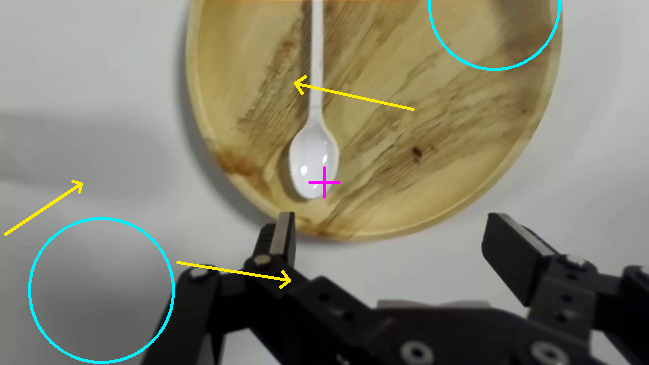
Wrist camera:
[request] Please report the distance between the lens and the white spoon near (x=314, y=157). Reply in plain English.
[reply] In camera coordinates, the white spoon near (x=314, y=157) has a depth of 29 cm.
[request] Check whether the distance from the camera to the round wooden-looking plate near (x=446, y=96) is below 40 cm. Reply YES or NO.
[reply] YES
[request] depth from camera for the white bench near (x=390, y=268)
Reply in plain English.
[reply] Looking through the camera, the white bench near (x=390, y=268) is about 37 cm away.
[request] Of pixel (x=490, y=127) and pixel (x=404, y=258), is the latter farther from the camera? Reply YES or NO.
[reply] YES
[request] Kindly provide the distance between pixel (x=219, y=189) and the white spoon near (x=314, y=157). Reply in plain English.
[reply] distance from pixel (x=219, y=189) to the white spoon near (x=314, y=157) is roughly 10 cm
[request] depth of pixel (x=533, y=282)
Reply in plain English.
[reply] The camera sees pixel (x=533, y=282) at a depth of 13 cm.
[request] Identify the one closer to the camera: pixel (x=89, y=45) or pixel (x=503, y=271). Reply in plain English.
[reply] Of pixel (x=89, y=45) and pixel (x=503, y=271), the one in front from the camera's view is pixel (x=503, y=271).
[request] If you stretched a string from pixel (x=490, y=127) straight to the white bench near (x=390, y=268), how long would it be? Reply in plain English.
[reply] The direct distance between pixel (x=490, y=127) and the white bench near (x=390, y=268) works out to 17 cm.
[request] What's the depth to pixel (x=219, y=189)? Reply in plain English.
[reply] The distance from the camera to pixel (x=219, y=189) is 33 cm.
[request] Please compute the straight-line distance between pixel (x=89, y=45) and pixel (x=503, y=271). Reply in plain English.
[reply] As the crow flies, pixel (x=89, y=45) to pixel (x=503, y=271) is 32 cm.
